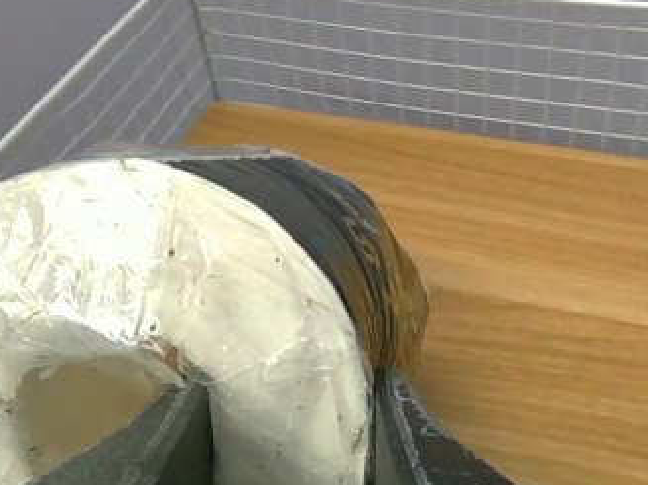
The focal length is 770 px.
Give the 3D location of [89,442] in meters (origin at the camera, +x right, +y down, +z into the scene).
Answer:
(-0.041, 0.035, 0.133)

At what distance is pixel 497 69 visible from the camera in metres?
0.332

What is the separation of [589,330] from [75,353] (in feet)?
0.645

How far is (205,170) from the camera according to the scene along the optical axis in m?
0.134

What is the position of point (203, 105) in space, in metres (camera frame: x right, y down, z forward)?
(-0.059, -0.067, 0.386)

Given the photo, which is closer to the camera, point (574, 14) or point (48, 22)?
point (574, 14)

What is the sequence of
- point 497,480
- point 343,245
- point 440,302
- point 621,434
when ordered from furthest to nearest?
point 440,302, point 621,434, point 343,245, point 497,480

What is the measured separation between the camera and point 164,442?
0.330 feet

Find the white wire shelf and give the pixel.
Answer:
(530,50)

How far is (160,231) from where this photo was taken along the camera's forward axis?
4.96 inches

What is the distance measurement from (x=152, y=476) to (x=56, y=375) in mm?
47

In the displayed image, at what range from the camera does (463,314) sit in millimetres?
279

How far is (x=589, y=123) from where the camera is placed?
0.333 meters

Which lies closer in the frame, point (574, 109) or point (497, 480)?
point (497, 480)

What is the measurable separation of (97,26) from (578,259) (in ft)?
0.919

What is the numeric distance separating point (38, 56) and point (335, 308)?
1.018 ft

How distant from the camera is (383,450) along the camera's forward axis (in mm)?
113

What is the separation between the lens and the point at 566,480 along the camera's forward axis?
0.749 feet
